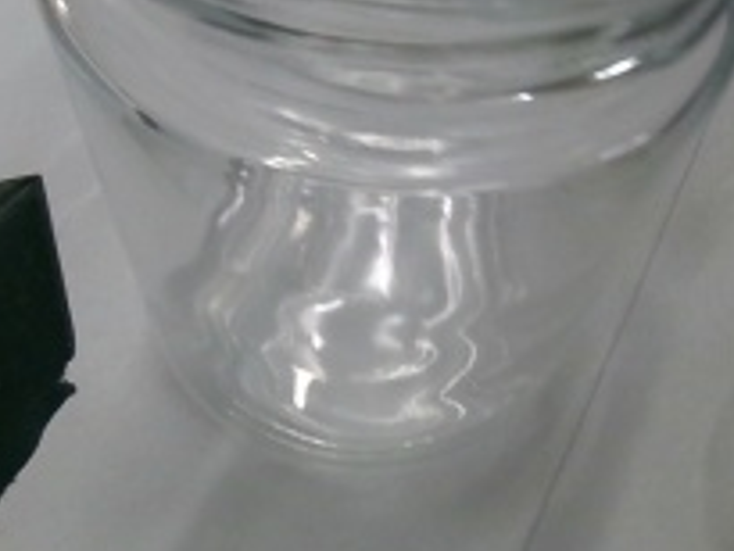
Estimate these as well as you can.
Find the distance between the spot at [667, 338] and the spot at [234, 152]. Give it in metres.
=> About 0.109 m.
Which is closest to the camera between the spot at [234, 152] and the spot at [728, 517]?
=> The spot at [728, 517].
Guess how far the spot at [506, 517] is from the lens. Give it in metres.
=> About 0.146 m.
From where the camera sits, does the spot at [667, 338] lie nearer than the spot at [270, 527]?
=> No.
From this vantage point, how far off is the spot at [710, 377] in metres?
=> About 0.165 m.
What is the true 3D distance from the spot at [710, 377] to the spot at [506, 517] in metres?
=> About 0.057 m.
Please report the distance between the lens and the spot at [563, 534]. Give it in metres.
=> About 0.145 m.
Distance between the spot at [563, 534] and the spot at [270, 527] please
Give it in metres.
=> About 0.055 m.
